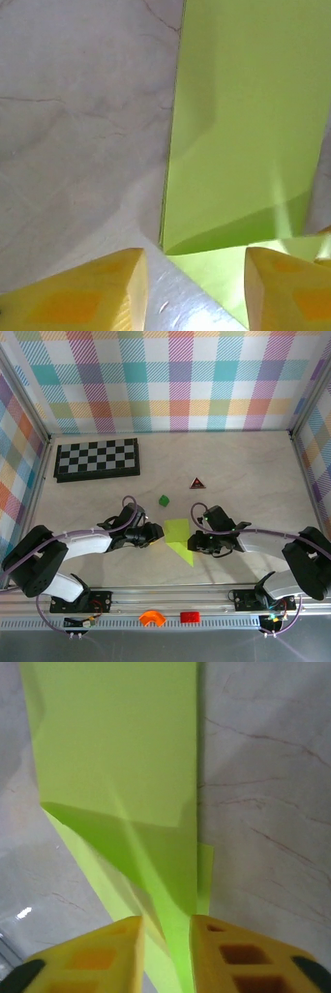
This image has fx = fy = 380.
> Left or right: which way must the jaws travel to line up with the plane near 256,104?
right
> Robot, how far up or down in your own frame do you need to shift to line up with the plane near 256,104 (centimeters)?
1.7 up
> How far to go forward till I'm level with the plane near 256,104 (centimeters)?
6.3
